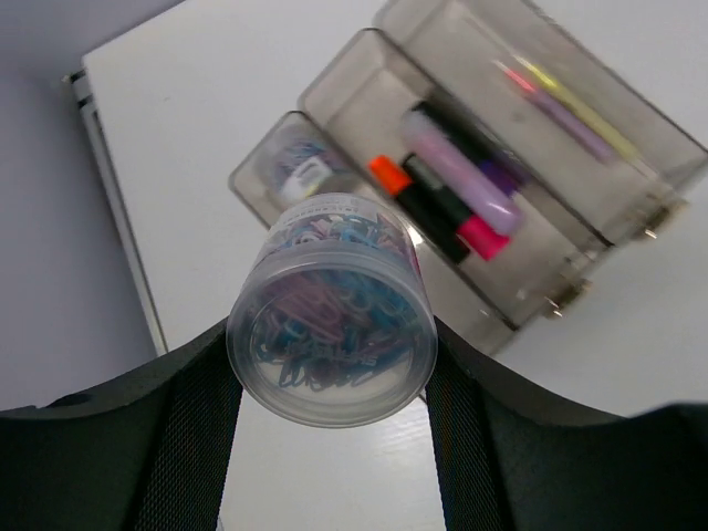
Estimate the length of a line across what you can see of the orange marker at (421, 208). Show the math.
Actual span ≈ 10.3 cm
Edges: (377, 157), (464, 258)
Span in the image = √((464 − 377)² + (258 − 157)²) = 133 px
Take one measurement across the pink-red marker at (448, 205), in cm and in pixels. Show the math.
Actual span ≈ 10.2 cm
Edges: (402, 164), (500, 251)
Span in the image = √((500 − 402)² + (251 − 164)²) = 131 px
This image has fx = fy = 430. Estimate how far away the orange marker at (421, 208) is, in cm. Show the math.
Distance = focal length × actual span / span in the image = 430 × 10.3 / 133 = 33.3 cm
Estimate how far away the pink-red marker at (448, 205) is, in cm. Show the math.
Distance = focal length × actual span / span in the image = 430 × 10.2 / 131 = 33.5 cm
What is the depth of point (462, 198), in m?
0.323
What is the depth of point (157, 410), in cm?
8.0
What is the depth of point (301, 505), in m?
0.384
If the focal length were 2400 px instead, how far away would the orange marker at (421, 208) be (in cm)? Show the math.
Distance = focal length × actual span / span in the image = 2400 × 10.3 / 133 = 185.9 cm
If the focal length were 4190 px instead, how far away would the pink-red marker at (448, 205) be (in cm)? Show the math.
Distance = focal length × actual span / span in the image = 4190 × 10.2 / 131 = 326.2 cm
